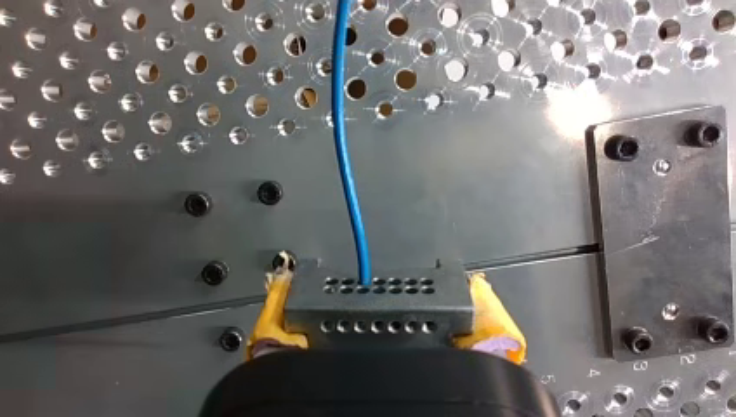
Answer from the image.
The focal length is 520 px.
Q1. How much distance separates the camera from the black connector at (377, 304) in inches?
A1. Around 4.3 inches.

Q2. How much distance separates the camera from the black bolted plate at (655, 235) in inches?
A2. Around 8.3 inches.

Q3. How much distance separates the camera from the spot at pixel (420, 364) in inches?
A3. Around 3.1 inches.

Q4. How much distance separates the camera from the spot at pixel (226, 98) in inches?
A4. Around 8.2 inches.

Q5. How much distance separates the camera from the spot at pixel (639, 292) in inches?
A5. Around 8.5 inches.

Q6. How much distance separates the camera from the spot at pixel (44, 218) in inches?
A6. Around 8.7 inches.

